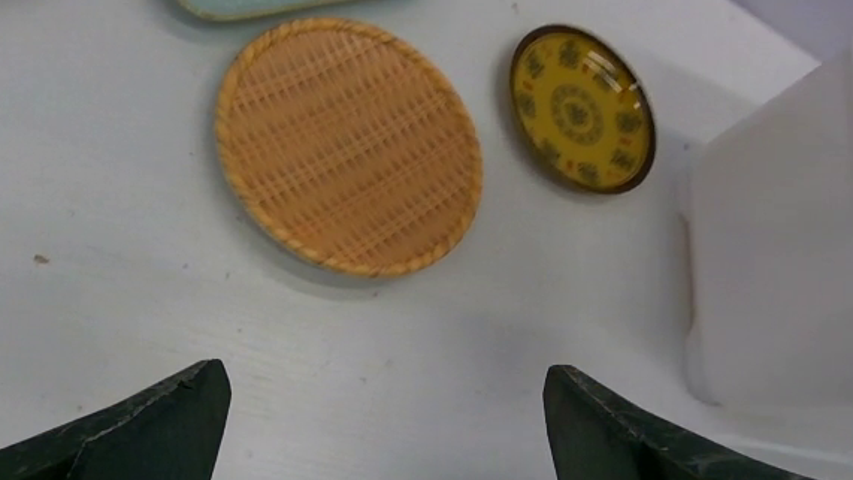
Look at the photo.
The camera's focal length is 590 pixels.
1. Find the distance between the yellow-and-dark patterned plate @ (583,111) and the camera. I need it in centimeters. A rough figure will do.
Somewhere near 49 centimeters.
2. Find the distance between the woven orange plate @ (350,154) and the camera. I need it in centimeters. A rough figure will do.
Somewhere near 38 centimeters.
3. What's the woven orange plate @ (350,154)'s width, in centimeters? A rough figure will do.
It's about 17 centimeters across.
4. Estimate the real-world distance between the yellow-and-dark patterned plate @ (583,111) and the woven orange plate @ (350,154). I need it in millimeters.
Close to 225 millimeters.
